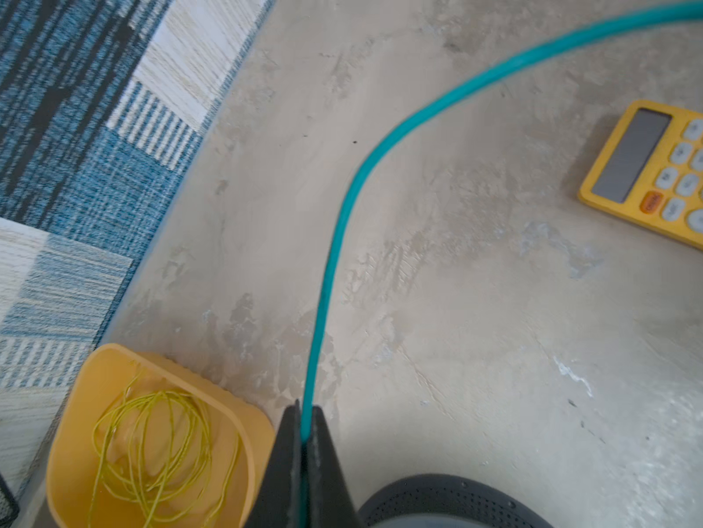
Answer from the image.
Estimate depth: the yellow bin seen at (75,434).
29.2 centimetres
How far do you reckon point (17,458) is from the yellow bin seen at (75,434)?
19.1 centimetres
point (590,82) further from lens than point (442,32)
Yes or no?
no
